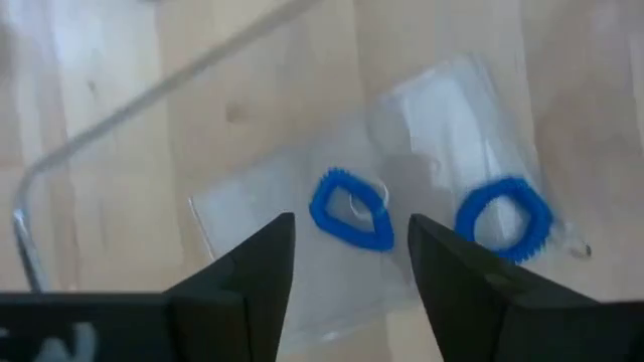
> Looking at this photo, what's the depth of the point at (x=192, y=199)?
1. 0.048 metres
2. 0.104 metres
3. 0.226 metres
3.
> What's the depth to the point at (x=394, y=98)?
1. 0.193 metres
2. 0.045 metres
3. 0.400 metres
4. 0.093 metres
1.
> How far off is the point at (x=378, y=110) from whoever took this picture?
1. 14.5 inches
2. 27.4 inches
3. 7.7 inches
3.
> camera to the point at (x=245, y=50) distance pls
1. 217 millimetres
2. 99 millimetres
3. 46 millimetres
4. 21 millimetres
1.
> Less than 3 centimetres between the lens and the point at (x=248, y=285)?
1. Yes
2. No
2.
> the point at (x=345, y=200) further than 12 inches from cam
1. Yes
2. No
2.
